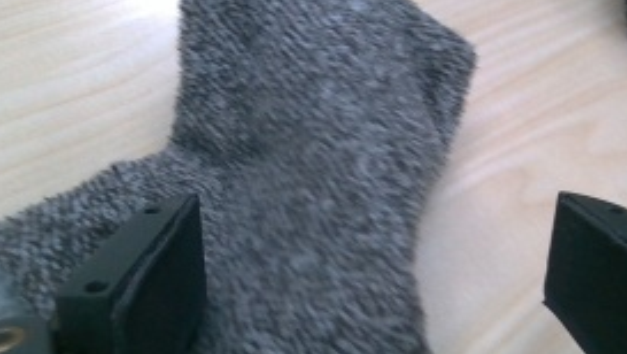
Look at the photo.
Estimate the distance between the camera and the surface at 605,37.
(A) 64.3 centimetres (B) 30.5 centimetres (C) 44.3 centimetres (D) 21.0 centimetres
D
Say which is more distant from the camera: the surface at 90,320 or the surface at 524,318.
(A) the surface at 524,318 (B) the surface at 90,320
A
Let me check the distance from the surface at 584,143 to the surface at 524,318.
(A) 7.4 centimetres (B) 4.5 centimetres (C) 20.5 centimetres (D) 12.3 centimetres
A
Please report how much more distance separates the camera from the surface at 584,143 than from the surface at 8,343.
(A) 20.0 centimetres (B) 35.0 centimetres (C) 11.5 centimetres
C
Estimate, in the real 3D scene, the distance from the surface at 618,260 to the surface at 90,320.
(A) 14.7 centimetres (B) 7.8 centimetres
B
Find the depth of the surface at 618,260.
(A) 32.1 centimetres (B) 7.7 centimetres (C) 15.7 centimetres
B
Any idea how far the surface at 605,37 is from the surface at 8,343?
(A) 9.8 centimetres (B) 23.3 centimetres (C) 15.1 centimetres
B
